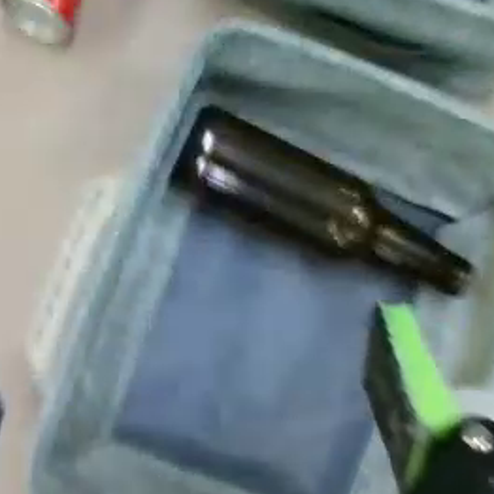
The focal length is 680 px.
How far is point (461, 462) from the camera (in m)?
0.087
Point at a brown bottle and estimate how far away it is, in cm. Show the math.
Location: (238, 166)
Opposite edges: (310, 243), (346, 172)
Span in pixels = √((346 - 310)² + (243 - 172)²) = 80 px
Actual span ≈ 4.5 cm
Distance = focal length × actual span / span in pixels = 680 × 4.5 / 80 = 38.2 cm
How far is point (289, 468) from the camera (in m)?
0.380
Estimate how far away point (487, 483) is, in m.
0.084
